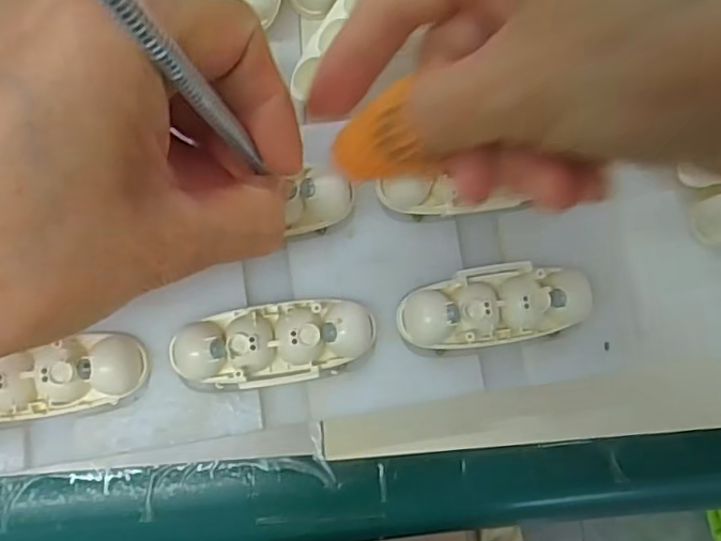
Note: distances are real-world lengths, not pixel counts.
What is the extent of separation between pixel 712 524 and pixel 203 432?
3.667 feet

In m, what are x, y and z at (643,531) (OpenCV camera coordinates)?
(0.458, 0.424, 1.041)

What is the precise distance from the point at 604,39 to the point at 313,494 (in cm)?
17.3

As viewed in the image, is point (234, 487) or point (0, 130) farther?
point (234, 487)

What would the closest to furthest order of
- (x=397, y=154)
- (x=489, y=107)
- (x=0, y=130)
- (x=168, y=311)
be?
(x=0, y=130)
(x=489, y=107)
(x=397, y=154)
(x=168, y=311)

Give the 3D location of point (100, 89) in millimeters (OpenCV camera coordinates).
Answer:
(-50, -34, 122)

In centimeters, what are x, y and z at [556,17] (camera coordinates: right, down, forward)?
(3.7, -4.8, 12.1)

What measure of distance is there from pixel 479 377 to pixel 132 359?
112 millimetres

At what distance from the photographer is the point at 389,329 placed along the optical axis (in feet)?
0.705

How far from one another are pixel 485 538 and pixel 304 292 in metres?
0.237

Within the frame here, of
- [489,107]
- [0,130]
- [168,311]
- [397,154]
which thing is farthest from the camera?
[168,311]

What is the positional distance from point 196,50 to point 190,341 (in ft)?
0.299

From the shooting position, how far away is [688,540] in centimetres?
104.2

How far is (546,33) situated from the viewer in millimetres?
124

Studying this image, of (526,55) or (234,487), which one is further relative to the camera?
(234,487)

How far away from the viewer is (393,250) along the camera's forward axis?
21.8cm

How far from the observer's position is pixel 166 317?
8.19 inches

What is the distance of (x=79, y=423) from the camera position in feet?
0.669

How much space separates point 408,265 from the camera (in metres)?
0.218

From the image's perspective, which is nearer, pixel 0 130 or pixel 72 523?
pixel 0 130

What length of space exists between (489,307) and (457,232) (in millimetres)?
31

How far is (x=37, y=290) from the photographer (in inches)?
4.94

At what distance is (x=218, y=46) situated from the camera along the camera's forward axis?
14.6cm
